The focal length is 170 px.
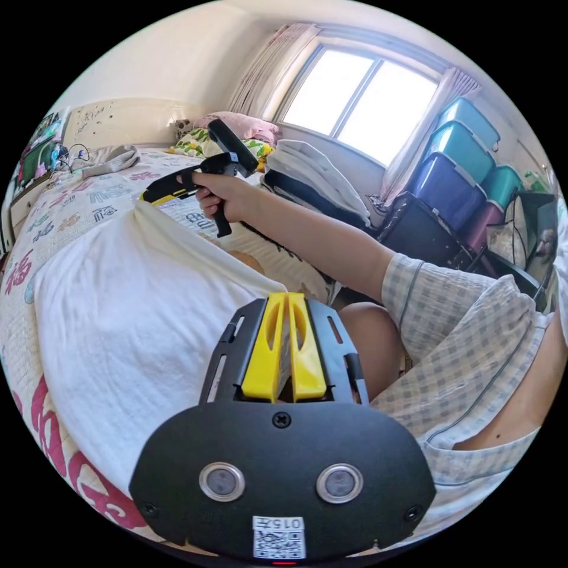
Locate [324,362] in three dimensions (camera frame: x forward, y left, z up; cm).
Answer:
(7.1, -1.8, -3.4)

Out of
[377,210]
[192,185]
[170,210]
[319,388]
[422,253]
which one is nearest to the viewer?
[319,388]

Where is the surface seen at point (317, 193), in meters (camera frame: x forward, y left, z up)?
(0.371, -0.077, 0.237)

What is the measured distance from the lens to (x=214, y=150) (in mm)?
1089

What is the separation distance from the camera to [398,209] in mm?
846

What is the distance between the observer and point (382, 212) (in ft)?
3.748

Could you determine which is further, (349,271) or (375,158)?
(375,158)

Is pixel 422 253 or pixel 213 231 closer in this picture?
pixel 213 231

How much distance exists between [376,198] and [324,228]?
4.679 ft

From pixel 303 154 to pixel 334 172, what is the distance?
0.301 ft

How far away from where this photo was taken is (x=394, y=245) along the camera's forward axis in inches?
35.76

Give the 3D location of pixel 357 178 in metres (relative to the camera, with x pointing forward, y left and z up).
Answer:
(1.323, -0.696, 1.073)

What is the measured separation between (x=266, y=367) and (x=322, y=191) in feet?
1.358

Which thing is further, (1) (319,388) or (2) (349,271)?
(2) (349,271)

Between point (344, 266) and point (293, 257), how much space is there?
157mm

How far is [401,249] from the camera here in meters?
0.894

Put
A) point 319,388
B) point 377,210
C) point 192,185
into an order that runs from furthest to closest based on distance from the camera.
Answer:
point 377,210, point 192,185, point 319,388

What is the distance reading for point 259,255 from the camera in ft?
1.146

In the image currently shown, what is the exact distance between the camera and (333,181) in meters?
0.359

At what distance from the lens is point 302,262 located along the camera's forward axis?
1.298 feet

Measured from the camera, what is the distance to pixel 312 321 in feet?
0.313

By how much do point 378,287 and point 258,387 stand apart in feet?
0.876

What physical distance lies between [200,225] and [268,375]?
383mm
